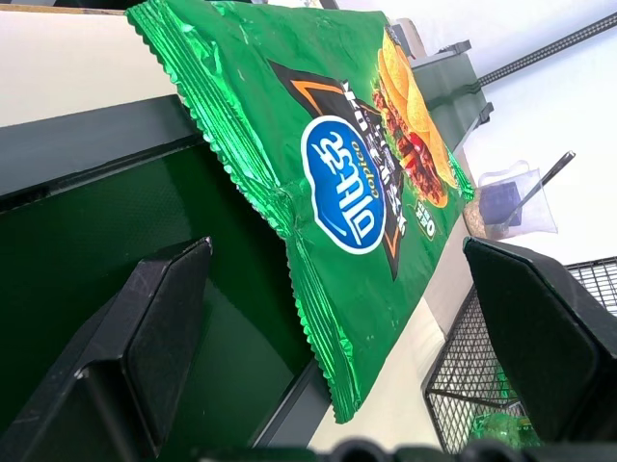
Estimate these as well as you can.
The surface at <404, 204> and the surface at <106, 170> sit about 12.1 cm from each other.
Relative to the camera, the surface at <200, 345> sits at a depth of 9.9 cm.
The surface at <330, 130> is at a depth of 13.2 cm.
